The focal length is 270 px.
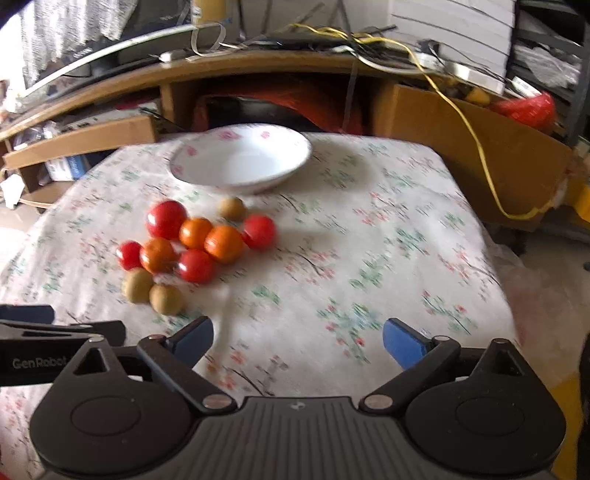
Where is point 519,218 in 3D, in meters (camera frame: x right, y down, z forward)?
(0.415, -0.071, 0.385)

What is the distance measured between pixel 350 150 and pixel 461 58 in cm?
46.2

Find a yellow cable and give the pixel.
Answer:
[476, 140]

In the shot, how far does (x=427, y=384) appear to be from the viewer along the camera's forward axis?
2.47 inches

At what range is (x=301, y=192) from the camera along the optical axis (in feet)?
1.026

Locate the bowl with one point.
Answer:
[295,163]

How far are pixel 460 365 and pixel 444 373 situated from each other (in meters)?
0.010

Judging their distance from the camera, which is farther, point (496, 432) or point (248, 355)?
point (248, 355)

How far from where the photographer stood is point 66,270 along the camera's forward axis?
220 millimetres

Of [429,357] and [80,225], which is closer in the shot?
[429,357]

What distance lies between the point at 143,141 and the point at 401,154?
1.494ft

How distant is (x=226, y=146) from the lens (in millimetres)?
379

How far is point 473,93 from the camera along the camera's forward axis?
0.330m

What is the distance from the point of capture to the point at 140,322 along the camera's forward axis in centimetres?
19.4

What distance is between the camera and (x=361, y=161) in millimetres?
367

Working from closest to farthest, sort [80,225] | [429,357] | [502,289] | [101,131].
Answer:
[429,357], [502,289], [80,225], [101,131]

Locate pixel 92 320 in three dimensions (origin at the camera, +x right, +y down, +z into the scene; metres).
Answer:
(-0.182, 0.057, 0.188)

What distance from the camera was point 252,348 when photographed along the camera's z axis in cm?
18.5

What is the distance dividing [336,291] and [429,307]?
0.079 meters
